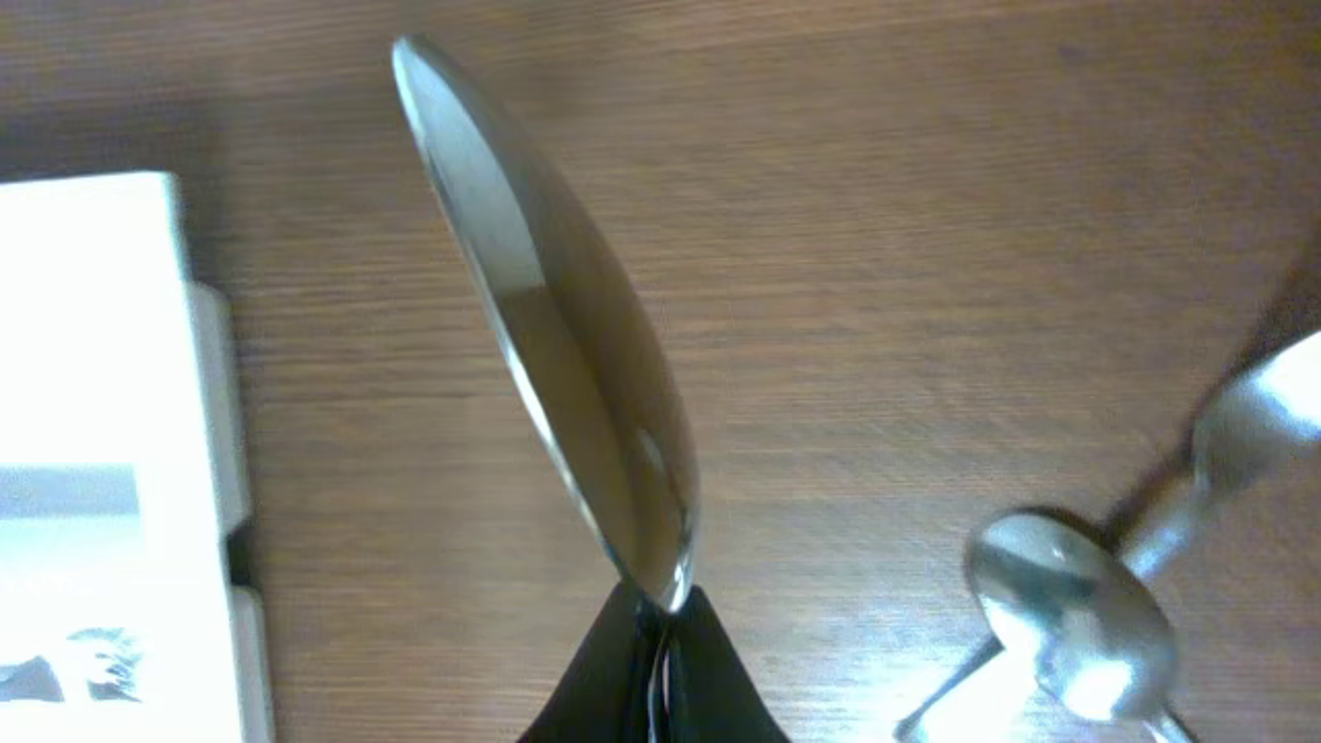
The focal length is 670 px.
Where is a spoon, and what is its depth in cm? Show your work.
Pixel: (1076, 620)
Opposite edges: (1038, 683), (1138, 582)
Size in pixels = sqrt((1138 - 1038)**2 + (683 - 582)**2) = 142 px
Physical size ~ 4.3 cm
Depth = focal length * physical size / size in pixels = 670 * 4.3 / 142 = 20.3 cm
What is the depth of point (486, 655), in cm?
22.6
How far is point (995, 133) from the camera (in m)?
0.195
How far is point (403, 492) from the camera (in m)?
0.224
